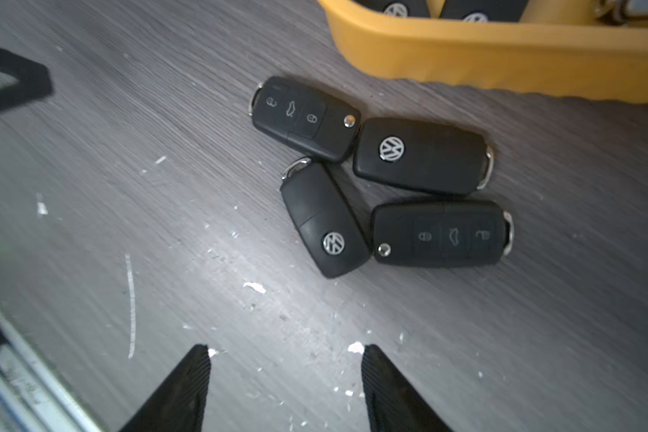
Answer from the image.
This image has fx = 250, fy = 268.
How long would the black car key at <309, 119> be if I held it up to a ruler?
A) 138mm
B) 542mm
C) 69mm
D) 273mm
C) 69mm
Which is farther out, the black car key at <309, 119> or the storage box?
A) the storage box
B) the black car key
B) the black car key
Work out how far the black car key at <309, 119> is from the storage box at <555, 54>.
A) 103mm
B) 212mm
C) 50mm
D) 24mm
A) 103mm
